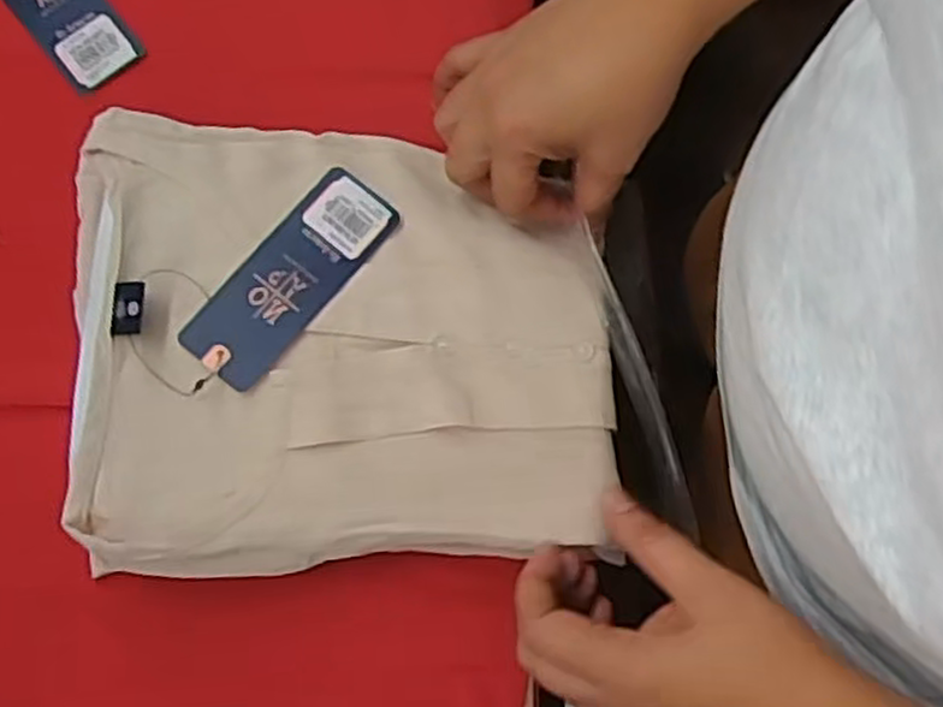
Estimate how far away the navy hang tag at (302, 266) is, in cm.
45.2
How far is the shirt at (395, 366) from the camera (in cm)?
45.1
